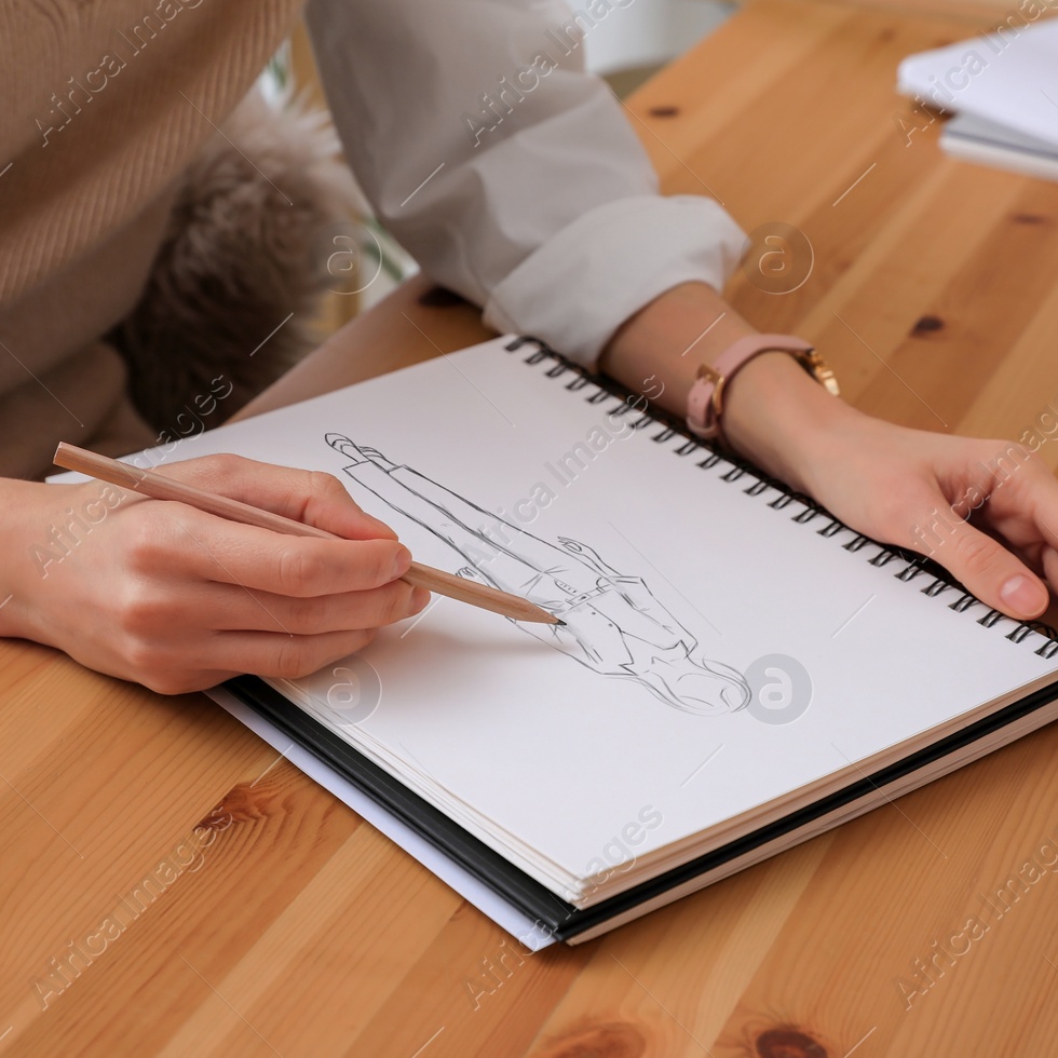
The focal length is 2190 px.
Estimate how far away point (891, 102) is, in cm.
107.3
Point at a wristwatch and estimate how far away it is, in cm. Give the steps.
Pixel: (733, 363)
Opposite edges: (688, 403), (812, 347)
Apparent span = √((812 - 688)² + (403 - 347)²) = 136 px
Real span ≈ 5.0 cm
Depth = focal length · real span / apparent span = 2190 · 5.0 / 136 = 80.5 cm
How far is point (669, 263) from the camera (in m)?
0.85
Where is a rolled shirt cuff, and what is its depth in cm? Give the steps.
Pixel: (615, 268)
Opposite edges: (491, 326), (730, 216)
Apparent span = √((730 - 491)² + (326 - 216)²) = 263 px
Real span ≈ 10.3 cm
Depth = focal length · real span / apparent span = 2190 · 10.3 / 263 = 85.8 cm
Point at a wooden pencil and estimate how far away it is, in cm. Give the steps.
Pixel: (284, 528)
Opposite edges: (59, 452), (560, 622)
Apparent span = √((560 - 59)² + (622 - 452)²) = 529 px
Real span ≈ 16.0 cm
Depth = focal length · real span / apparent span = 2190 · 16.0 / 529 = 66.2 cm
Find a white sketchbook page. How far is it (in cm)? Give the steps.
Pixel: (688, 563)
Opposite edges: (170, 452), (944, 721)
Apparent span = √((944 - 170)² + (721 - 452)²) = 819 px
Real span ≈ 25.3 cm
Depth = focal length · real span / apparent span = 2190 · 25.3 / 819 = 67.7 cm
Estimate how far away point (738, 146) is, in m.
1.03
